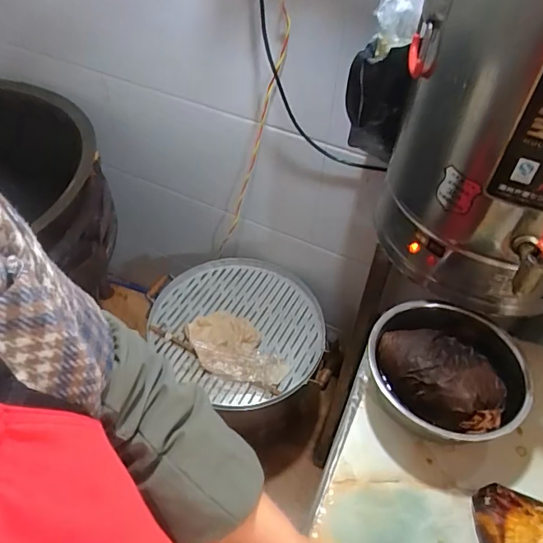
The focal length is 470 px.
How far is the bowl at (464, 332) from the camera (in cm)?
64.1
